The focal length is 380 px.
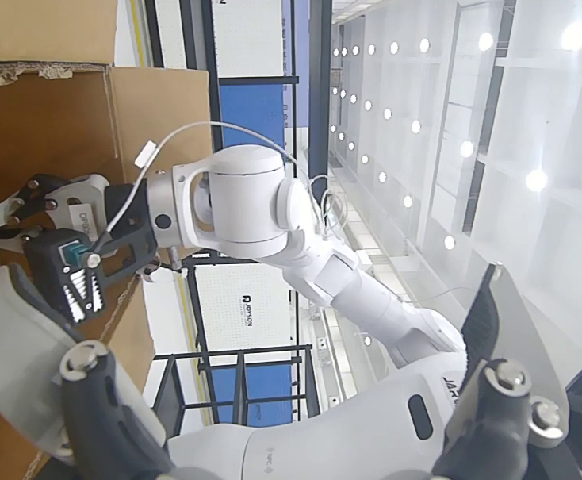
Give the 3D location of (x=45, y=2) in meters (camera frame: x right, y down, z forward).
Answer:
(-0.146, -0.141, 0.224)

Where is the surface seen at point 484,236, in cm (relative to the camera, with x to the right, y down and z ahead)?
(262.4, -4.5, 505.5)

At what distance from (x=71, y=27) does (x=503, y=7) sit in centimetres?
567.2

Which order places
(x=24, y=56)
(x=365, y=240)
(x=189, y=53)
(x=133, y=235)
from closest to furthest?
(x=24, y=56)
(x=133, y=235)
(x=189, y=53)
(x=365, y=240)

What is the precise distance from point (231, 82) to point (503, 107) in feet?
11.682

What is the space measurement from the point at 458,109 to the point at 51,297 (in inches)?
233.87

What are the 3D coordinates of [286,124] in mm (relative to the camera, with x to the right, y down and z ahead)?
(-35, -950, 3174)

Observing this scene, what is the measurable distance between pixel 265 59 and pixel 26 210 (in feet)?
9.587

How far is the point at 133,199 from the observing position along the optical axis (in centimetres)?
34.6

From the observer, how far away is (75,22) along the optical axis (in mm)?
266

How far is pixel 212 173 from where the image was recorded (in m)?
0.361

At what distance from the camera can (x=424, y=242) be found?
6012 millimetres

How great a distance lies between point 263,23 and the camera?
2824 millimetres

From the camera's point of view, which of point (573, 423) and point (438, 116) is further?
point (438, 116)

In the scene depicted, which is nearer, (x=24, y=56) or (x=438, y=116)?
(x=24, y=56)

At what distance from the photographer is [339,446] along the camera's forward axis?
515mm

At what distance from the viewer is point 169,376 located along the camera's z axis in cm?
177.5

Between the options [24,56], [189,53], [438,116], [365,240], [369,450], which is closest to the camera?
[24,56]

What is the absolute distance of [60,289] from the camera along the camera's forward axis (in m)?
0.264

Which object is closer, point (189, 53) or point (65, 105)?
point (65, 105)

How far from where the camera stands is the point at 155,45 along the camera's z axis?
9.467 feet

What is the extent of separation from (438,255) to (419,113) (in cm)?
225.8

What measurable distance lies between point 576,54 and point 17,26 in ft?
16.630
